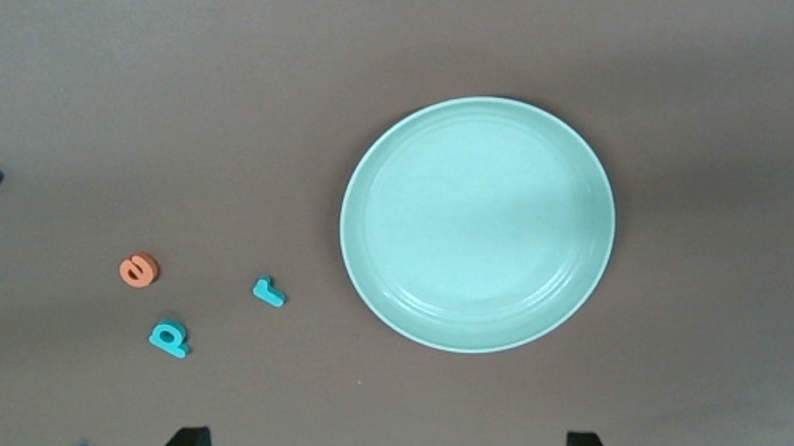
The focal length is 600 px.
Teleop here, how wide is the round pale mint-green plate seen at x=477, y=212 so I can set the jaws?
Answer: about 0.197m
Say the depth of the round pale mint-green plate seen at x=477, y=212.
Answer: about 0.453m
